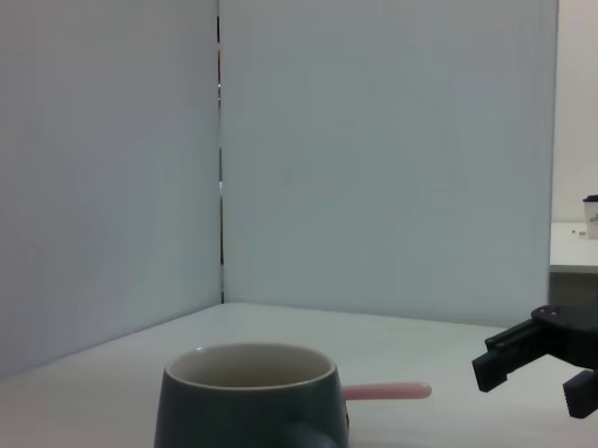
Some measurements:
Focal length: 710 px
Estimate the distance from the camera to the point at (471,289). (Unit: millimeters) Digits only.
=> 796
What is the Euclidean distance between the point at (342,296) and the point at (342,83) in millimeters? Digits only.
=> 252
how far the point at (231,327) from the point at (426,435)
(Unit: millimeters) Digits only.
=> 354
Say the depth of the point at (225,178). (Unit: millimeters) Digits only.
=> 921
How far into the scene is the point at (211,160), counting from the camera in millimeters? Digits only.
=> 901
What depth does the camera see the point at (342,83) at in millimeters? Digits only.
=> 840
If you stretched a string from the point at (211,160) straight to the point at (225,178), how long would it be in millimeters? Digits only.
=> 34
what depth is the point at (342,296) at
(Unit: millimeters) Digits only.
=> 865
